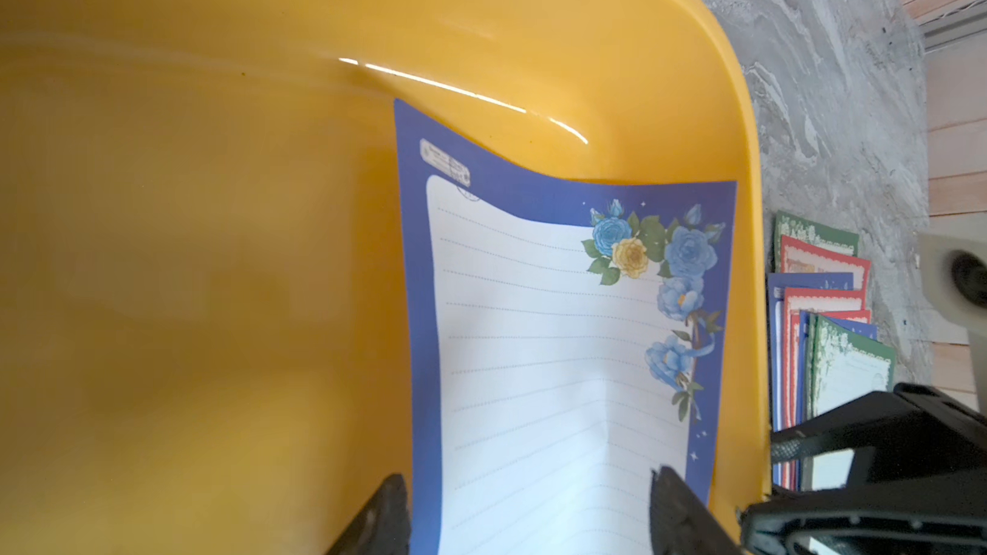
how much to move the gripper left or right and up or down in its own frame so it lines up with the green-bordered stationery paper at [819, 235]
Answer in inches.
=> Right by 9.6 inches and down by 2.1 inches.
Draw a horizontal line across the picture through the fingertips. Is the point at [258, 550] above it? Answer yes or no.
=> No.
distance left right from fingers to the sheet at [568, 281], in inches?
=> Right by 0.6 inches.
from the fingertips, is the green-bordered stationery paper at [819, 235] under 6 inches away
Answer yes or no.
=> No.
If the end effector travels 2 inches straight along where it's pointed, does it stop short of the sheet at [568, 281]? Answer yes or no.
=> Yes.
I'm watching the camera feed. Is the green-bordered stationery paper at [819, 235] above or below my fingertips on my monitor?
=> Above.
